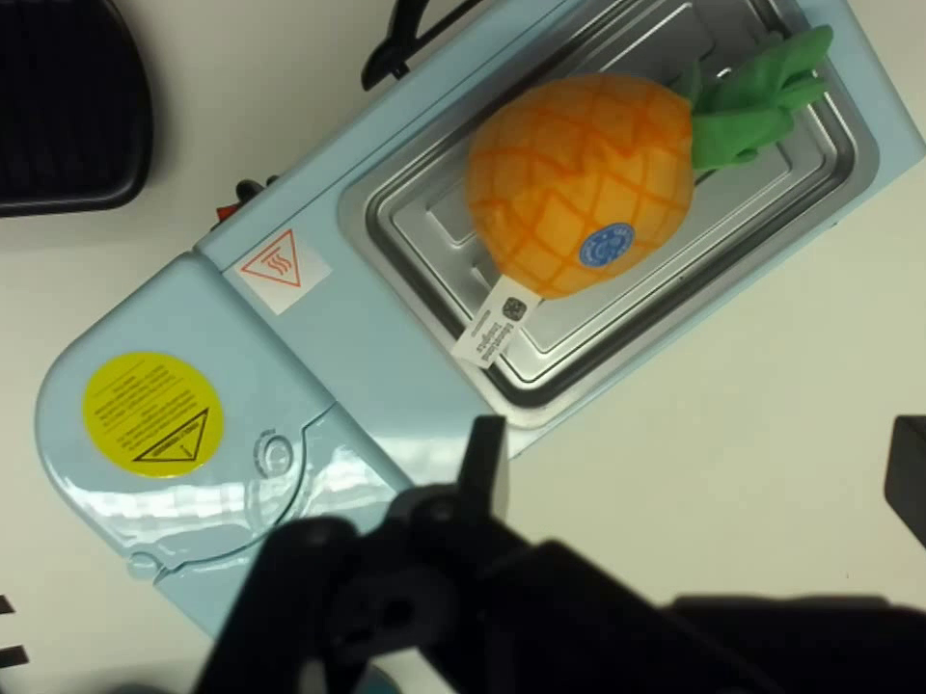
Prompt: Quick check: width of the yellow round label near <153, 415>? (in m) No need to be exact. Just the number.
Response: 0.06

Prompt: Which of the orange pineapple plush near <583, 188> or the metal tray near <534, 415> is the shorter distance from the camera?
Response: orange pineapple plush

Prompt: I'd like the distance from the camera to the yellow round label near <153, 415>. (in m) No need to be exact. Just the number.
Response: 0.34

